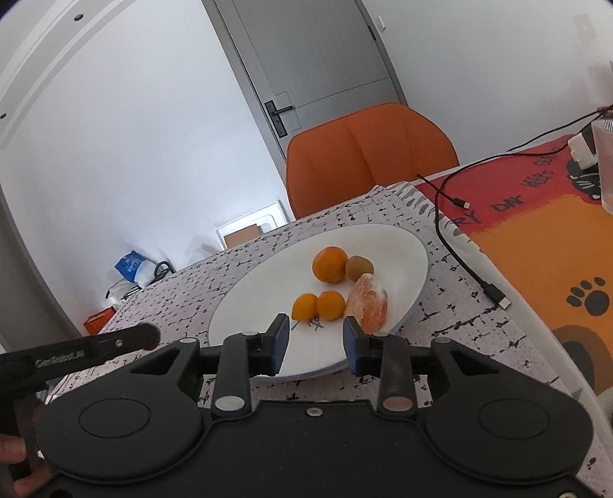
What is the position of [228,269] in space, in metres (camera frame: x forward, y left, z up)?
(0.458, 0.142, -0.026)

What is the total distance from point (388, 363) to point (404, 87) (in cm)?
175.0

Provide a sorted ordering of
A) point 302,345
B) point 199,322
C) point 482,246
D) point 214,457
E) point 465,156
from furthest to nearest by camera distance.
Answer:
point 465,156, point 199,322, point 482,246, point 302,345, point 214,457

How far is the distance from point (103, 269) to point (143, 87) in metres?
1.483

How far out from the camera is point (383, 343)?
93 mm

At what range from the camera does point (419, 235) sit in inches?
12.45

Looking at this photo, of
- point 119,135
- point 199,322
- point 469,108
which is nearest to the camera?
point 199,322

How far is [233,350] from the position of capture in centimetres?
8.4

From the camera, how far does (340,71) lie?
142.4cm

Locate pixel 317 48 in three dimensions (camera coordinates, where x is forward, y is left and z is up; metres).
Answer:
(1.358, -0.011, 1.191)

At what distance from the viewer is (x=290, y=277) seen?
12.43 inches

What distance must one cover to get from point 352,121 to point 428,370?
2.646 feet

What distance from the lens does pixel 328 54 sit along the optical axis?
54.28 inches

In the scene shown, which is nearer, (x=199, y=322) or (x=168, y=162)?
(x=199, y=322)

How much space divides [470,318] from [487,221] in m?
0.163

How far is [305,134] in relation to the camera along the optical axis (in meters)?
0.757

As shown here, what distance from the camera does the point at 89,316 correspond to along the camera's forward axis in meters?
2.093

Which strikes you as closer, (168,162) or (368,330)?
(368,330)

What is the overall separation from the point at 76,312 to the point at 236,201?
208.9cm

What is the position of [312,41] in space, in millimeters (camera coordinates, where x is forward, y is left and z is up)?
(1337, 18, 1236)

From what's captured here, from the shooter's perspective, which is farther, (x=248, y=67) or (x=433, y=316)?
(x=248, y=67)

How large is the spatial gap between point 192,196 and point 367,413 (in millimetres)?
1902

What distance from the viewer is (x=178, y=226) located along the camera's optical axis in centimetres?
180.8
